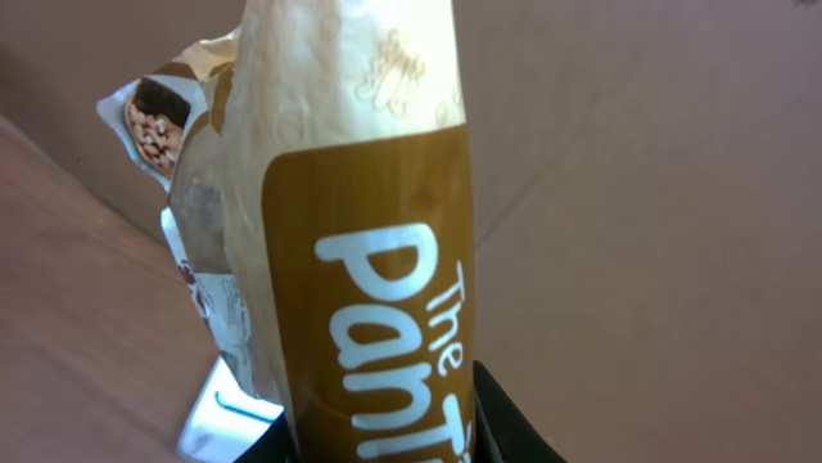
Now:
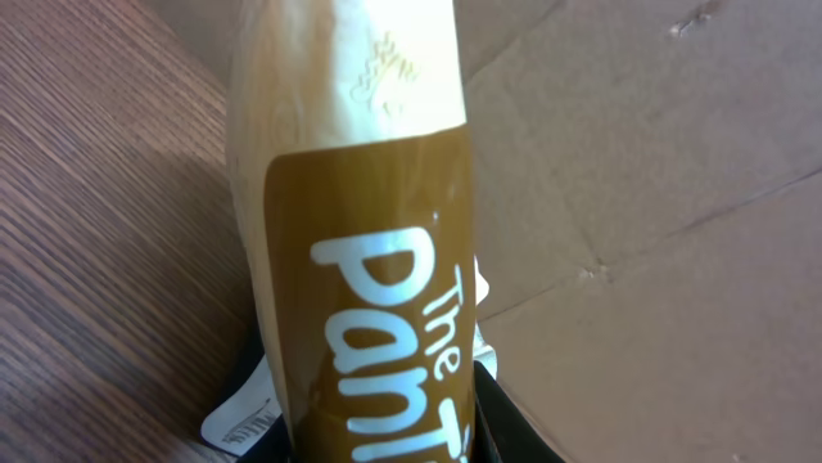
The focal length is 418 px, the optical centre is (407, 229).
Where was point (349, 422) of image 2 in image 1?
moved
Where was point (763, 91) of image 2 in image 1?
hidden
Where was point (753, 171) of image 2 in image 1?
hidden
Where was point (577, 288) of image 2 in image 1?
hidden
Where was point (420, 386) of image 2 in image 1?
moved
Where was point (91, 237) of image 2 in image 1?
[140, 374]
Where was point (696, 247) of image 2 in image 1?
hidden
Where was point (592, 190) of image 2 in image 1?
hidden
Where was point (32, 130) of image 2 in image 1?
[114, 332]
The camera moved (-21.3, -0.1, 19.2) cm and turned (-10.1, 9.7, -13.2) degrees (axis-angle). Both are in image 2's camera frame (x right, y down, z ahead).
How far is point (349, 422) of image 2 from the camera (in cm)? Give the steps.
Same point in image 1: it moved, so can't triangulate
Estimated depth ≈ 6.2 cm
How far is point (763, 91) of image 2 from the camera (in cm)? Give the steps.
Same point in image 1: hidden, so can't triangulate
Estimated depth ≈ 19.4 cm
